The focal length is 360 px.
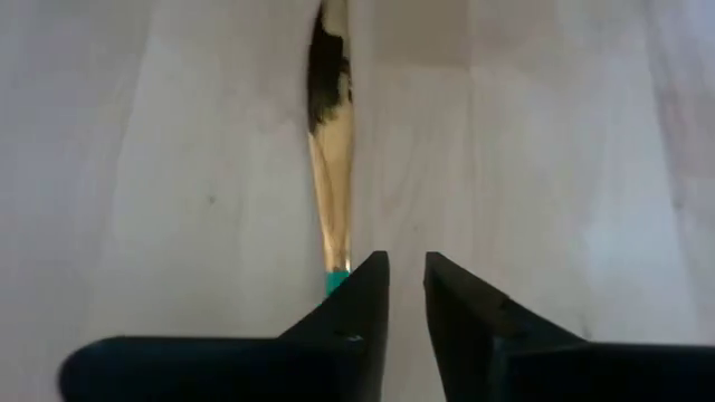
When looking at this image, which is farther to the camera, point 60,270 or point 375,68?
point 375,68

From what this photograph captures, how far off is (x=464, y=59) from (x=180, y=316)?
0.512ft

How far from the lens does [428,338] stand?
0.132 m

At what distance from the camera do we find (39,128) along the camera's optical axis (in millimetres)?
131

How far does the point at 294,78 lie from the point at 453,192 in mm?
80

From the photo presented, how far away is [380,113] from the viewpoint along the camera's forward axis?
0.151 m

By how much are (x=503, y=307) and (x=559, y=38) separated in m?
0.162

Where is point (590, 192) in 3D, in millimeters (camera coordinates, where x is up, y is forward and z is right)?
(5, 156, 100)

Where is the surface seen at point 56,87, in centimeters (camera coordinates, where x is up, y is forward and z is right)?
(4.5, 13.6, -11.5)

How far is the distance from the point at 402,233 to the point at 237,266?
0.062 m

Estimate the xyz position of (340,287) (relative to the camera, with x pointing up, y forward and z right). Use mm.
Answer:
(-18, 79, -4)

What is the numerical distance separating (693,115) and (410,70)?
142 mm

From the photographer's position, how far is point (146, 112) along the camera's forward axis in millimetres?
138

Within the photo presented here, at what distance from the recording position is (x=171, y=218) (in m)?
0.130

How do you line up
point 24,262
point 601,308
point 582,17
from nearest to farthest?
point 24,262, point 601,308, point 582,17

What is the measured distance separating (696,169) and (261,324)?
0.204 meters

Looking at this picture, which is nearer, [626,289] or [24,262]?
[24,262]

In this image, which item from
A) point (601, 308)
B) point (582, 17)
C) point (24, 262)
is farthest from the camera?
point (582, 17)

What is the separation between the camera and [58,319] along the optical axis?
0.117 meters

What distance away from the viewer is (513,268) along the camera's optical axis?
142 mm

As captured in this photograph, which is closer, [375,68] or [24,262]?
[24,262]

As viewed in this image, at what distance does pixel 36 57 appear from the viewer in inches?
5.42

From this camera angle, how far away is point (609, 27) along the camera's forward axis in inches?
7.15
